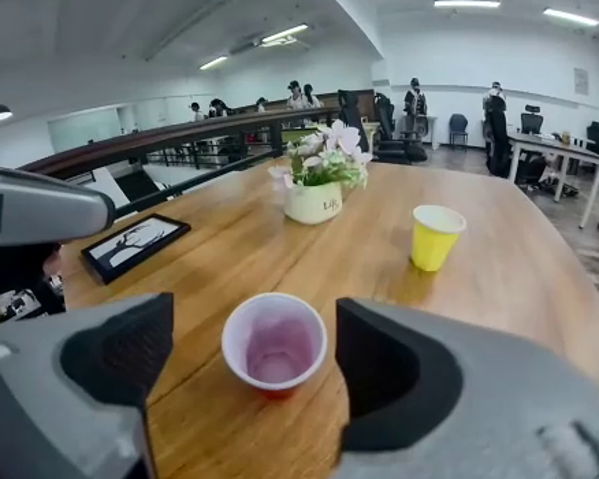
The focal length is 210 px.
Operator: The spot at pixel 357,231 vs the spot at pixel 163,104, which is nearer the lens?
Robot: the spot at pixel 357,231
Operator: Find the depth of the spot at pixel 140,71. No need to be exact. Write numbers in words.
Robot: three hundred thirty centimetres
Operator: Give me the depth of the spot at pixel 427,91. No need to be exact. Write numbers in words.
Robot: three hundred eighty-four centimetres
